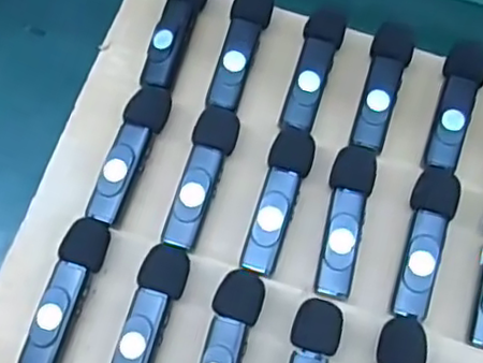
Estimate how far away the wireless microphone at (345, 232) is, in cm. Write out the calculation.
Opposite edges: (358, 145), (325, 296)
Physical size across the line of sight: about 6.6 cm
Size in the image = sqrt((358 - 325)^2 + (296 - 145)^2) = 155 px
Focal length: about 700 px
Distance = focal length * physical size / size in the image = 700 * 6.6 / 155 = 29.8 cm
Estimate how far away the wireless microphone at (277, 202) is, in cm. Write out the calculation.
Opposite edges: (300, 130), (253, 271)
Physical size across the line of sight: about 6.4 cm
Size in the image = sqrt((300 - 253)^2 + (271 - 130)^2) = 149 px
Distance = focal length * physical size / size in the image = 700 * 6.4 / 149 = 30.1 cm
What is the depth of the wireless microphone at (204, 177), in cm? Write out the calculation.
Opposite edges: (224, 108), (178, 246)
Physical size across the line of sight: about 6.4 cm
Size in the image = sqrt((224 - 178)^2 + (246 - 108)^2) = 145 px
Distance = focal length * physical size / size in the image = 700 * 6.4 / 145 = 30.9 cm
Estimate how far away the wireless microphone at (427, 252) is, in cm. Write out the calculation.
Opposite edges: (442, 169), (405, 315)
Physical size across the line of sight: about 6.4 cm
Size in the image = sqrt((442 - 405)^2 + (315 - 169)^2) = 151 px
Distance = focal length * physical size / size in the image = 700 * 6.4 / 151 = 29.7 cm
